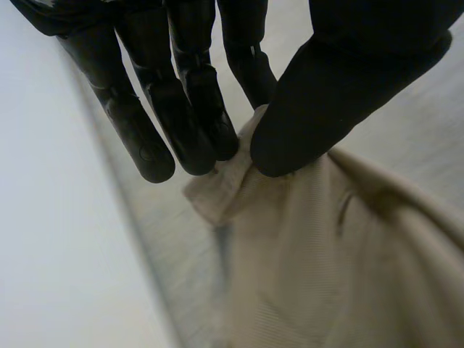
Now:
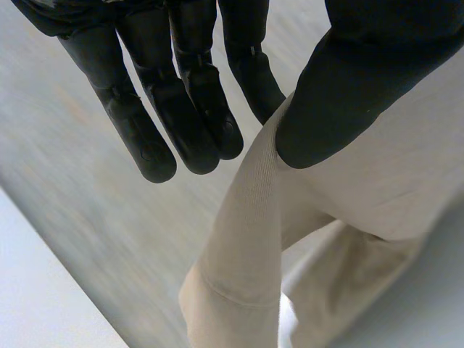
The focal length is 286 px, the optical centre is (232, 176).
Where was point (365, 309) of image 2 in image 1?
out of view
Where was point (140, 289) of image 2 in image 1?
out of view
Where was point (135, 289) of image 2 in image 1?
out of view
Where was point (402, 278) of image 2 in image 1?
out of view
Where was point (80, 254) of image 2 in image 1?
[190, 328]
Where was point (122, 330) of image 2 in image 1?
out of view
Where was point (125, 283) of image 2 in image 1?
out of view
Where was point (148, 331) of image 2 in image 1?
out of view
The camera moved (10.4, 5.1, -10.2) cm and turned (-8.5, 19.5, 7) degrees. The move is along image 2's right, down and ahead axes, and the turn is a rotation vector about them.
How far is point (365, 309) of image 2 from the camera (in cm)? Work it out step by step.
In image 1: out of view, so can't triangulate
Depth ≈ 40.5 cm
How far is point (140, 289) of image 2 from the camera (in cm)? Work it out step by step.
In image 1: out of view, so can't triangulate
Depth ≈ 60.1 cm
